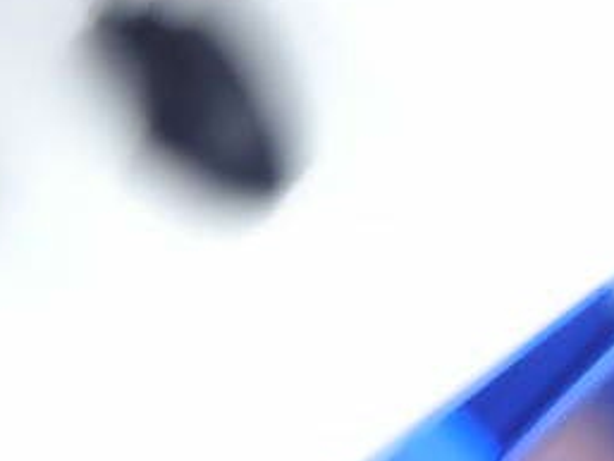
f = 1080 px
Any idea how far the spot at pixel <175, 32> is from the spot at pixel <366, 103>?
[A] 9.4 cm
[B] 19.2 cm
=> [A] 9.4 cm
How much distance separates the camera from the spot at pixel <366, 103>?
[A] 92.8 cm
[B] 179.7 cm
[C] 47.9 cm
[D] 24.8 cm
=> [C] 47.9 cm
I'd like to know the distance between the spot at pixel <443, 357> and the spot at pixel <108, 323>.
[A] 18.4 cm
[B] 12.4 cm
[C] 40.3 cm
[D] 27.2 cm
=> [B] 12.4 cm
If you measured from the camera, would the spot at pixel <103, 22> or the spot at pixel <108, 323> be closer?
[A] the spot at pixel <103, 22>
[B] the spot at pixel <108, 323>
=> [B] the spot at pixel <108, 323>
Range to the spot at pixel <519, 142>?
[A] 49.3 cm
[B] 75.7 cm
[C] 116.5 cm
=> [A] 49.3 cm
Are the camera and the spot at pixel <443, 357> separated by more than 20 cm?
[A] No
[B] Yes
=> [B] Yes
